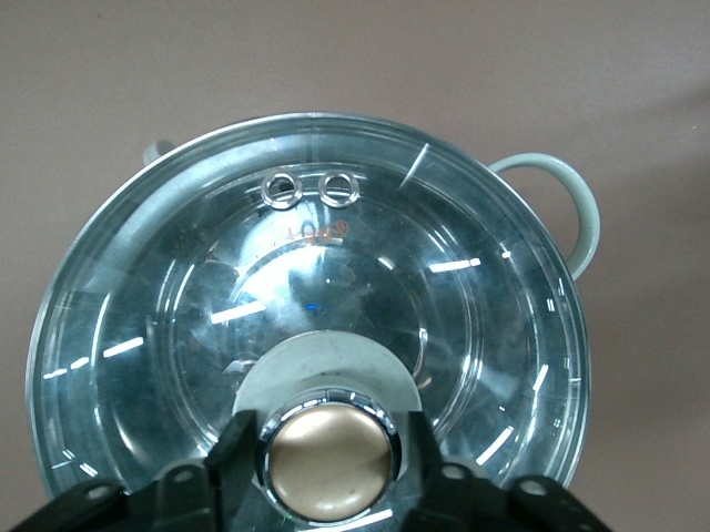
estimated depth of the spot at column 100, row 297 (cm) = 18.1
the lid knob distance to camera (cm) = 13.5
